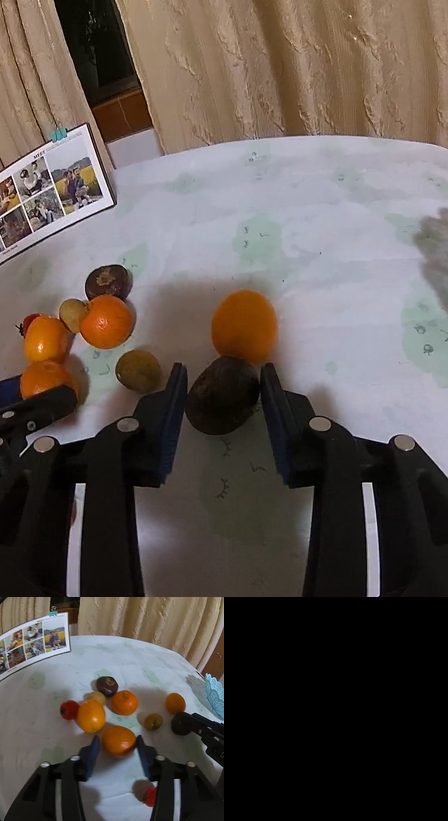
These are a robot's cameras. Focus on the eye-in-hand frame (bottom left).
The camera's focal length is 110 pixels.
[INFO] viewer distance to the large round orange at pixel (118, 741): 102 millimeters
[INFO] est. distance the large round orange at pixel (118, 741) to the point at (45, 731): 103 millimeters
[INFO] further back: the point at (48, 647) or the point at (45, 731): the point at (48, 647)
[INFO] measured depth of the point at (68, 626): 234 millimeters
[INFO] foreground pick, the point at (115, 715) vs the point at (167, 767): the point at (167, 767)
[INFO] the point at (123, 752) z distance from camera: 102 millimeters
[INFO] depth at the point at (174, 667): 325 millimeters
